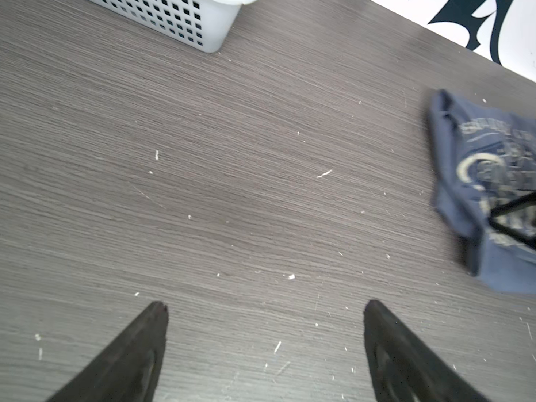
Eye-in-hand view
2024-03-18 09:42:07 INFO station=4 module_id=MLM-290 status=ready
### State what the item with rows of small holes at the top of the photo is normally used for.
It is normally used for holding or storing things.

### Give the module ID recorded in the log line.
MLM-290

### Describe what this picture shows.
A gripper's dark fingertips reach over a scuffed grey-brown wood-grain surface, with a blue printed cloth at the right, part of a white perforated basket at the top left and a white item with a dark pattern at the top right.

### Measure the gap from the fingertips to the white perforated basket seen at (x=169, y=8).
Around 0.275 metres

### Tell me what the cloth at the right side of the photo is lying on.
The cloth is lying on a grey-brown surface with a wood-grain look.

